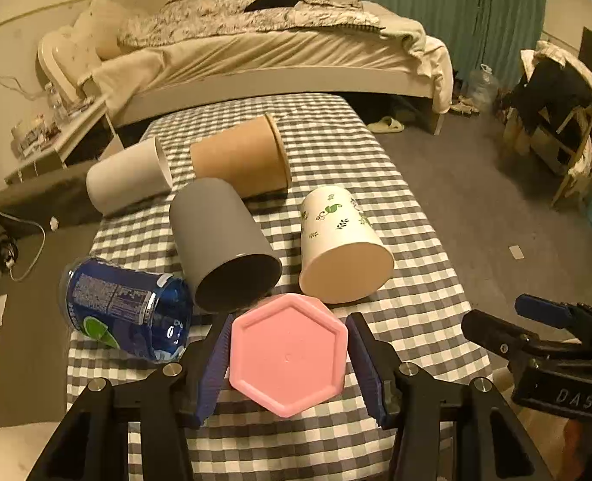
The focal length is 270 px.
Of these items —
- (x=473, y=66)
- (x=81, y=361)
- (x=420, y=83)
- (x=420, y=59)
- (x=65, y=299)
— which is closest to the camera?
(x=65, y=299)

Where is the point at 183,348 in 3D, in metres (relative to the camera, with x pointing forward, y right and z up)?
(0.187, -0.090, -0.086)

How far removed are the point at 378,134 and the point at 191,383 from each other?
4.948ft

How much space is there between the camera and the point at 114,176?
24.3cm

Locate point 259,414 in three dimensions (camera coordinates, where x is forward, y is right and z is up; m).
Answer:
(0.157, -0.026, -0.123)

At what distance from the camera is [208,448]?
0.138 m

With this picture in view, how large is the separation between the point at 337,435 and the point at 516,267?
3.632 feet

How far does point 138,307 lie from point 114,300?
0.024m

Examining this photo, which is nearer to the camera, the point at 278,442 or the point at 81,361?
the point at 278,442

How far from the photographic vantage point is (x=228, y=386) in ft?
0.554

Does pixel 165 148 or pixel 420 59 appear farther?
pixel 420 59

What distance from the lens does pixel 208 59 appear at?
94.0 cm

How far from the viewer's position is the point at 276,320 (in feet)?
0.323

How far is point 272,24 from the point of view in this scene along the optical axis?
2.959ft

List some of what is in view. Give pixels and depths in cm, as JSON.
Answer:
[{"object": "bed", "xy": [281, 57], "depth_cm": 98.9}, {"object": "grey cup", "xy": [222, 245], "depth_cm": 16.7}, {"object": "blue can", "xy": [126, 308], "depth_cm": 14.1}, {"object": "checked tablecloth", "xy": [410, 301], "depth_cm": 21.1}, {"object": "pink hexagonal cup", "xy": [288, 353], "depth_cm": 9.0}, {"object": "brown paper cup", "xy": [238, 159], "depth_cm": 23.1}]

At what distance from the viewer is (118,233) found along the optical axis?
10.26 inches

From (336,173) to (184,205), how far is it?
18.8 cm

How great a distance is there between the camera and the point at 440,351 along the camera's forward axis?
18.1cm
